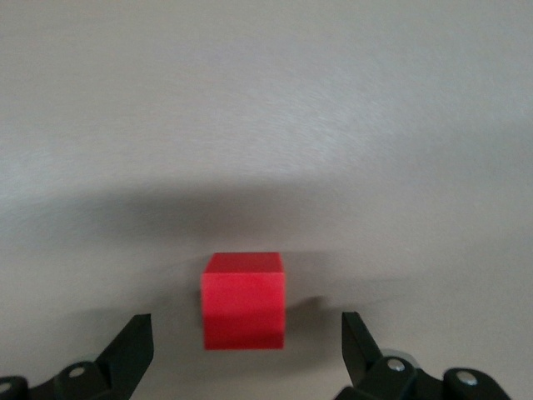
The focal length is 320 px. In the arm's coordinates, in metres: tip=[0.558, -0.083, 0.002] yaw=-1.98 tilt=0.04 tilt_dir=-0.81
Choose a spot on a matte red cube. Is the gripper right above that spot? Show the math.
Matte red cube: at (243, 283)
Where the gripper would land: (247, 318)
Gap right in the image ≈ 0.001 m
Gap up in the image ≈ 0.026 m
Image right, in the arm's axes = (cos(yaw), sin(yaw)) = (cos(-1.98), sin(-1.98)) = (-0.398, -0.917)
Image up, in the arm's axes = (-sin(yaw), cos(yaw)) = (0.917, -0.398)
Move = gap right · image right + gap up · image up = 0.001 · (-0.398, -0.917) + 0.026 · (0.917, -0.398) = (0.023, -0.011) m
Target = tip + move = (0.558, -0.083) + (0.023, -0.011) = (0.581, -0.094) m
Length of the move = √(0.023² + (-0.011)²) = 0.025 m
Lined up (within 0.02 m)? 0.025 ≥ 0.02, so no
